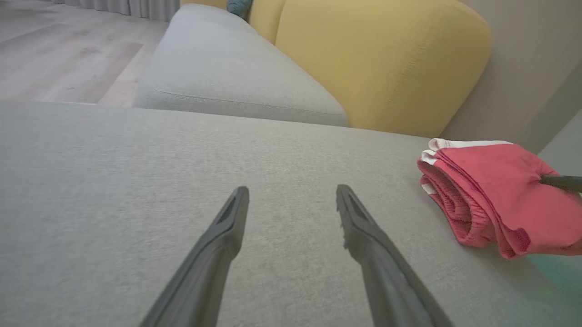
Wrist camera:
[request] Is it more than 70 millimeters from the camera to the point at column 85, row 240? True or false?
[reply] True.
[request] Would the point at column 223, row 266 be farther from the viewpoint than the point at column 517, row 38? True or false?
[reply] False.
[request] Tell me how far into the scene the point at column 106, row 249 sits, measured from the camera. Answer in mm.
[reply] 143 millimeters.
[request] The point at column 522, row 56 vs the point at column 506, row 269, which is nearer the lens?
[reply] The point at column 506, row 269.
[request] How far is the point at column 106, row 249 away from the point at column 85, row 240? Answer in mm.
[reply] 16 millimeters.
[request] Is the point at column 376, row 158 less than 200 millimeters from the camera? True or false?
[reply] False.
